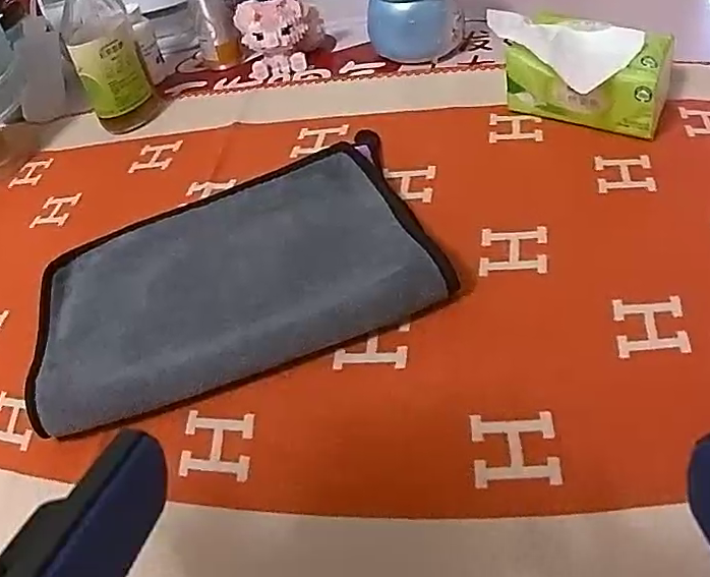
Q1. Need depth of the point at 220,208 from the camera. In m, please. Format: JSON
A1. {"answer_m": 0.495}

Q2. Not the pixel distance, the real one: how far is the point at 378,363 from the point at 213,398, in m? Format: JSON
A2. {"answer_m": 0.108}

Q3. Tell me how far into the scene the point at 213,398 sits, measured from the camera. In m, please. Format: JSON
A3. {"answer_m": 0.385}

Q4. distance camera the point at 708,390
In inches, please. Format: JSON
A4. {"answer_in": 12.4}

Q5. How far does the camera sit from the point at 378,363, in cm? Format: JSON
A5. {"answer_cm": 37.9}

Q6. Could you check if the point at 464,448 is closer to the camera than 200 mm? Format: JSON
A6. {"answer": false}

